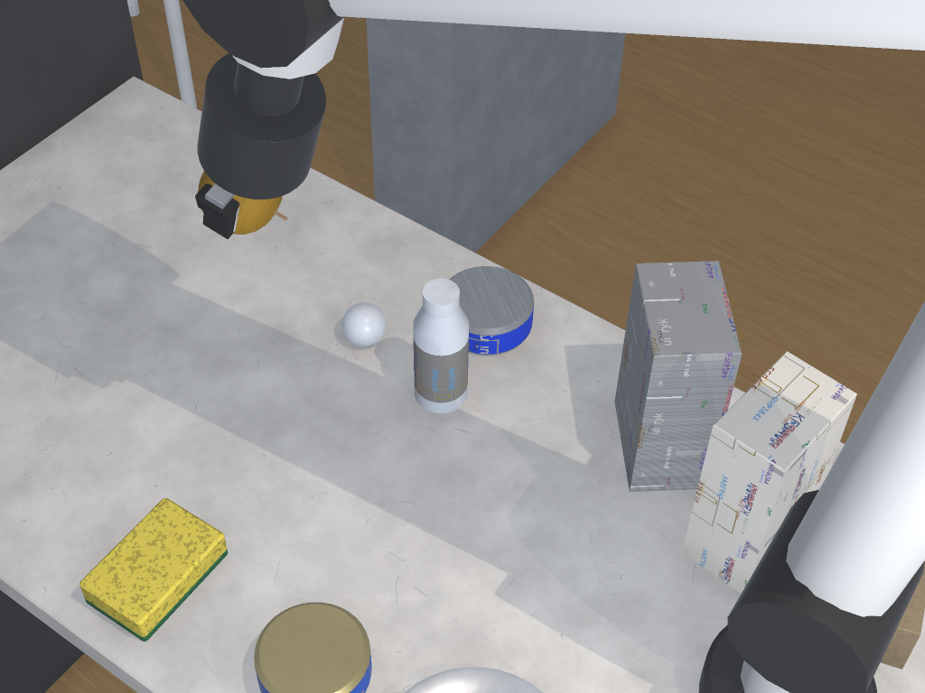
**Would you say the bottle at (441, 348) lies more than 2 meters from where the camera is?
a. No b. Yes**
a

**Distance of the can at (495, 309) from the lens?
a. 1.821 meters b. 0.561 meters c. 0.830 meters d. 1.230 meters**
d

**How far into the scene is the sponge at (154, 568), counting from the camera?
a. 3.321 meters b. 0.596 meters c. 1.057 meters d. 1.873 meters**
c

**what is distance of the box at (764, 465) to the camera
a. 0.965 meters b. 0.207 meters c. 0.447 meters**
a

